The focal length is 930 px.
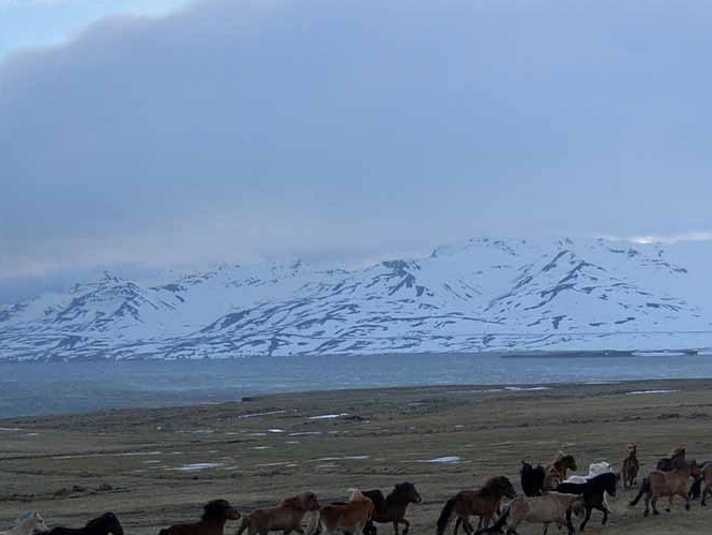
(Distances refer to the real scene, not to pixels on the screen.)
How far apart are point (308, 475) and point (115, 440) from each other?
35.2 m

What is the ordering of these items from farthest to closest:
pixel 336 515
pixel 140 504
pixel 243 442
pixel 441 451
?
pixel 243 442 → pixel 441 451 → pixel 140 504 → pixel 336 515

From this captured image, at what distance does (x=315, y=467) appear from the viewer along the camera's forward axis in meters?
37.4

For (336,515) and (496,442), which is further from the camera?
(496,442)

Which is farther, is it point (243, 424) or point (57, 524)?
point (243, 424)

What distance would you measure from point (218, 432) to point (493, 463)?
1353 inches

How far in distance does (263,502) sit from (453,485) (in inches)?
244

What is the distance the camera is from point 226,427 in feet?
233

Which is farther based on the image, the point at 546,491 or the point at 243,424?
the point at 243,424

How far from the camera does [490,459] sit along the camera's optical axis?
37094 millimetres

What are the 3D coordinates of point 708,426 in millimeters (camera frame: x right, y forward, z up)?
(18096, 48041, -8217)

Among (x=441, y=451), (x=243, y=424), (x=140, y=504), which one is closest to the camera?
(x=140, y=504)

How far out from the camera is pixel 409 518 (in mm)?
22270

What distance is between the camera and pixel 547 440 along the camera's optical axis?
1794 inches

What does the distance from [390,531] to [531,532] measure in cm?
311

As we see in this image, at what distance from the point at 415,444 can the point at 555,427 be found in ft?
35.7

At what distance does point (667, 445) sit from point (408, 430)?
21.2 m

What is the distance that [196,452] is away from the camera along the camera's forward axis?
49.4 metres

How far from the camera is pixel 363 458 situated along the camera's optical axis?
135 ft

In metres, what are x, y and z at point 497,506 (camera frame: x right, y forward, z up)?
(3.08, 20.08, -5.23)

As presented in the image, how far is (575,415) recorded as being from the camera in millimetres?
63995

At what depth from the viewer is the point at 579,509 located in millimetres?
20316

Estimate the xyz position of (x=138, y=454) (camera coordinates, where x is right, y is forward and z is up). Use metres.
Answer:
(-12.27, 51.34, -10.55)
